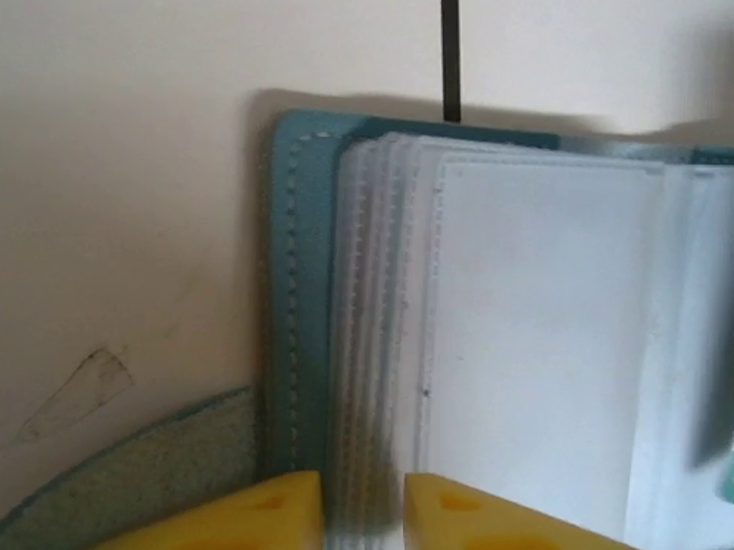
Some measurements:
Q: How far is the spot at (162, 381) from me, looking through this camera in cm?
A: Roughly 8.2 centimeters.
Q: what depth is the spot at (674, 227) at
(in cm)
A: Roughly 12.2 centimeters.
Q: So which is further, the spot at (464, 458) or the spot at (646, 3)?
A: The spot at (646, 3).
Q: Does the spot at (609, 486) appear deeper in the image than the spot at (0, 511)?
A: Yes.
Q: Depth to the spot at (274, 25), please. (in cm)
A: Roughly 8.3 centimeters.
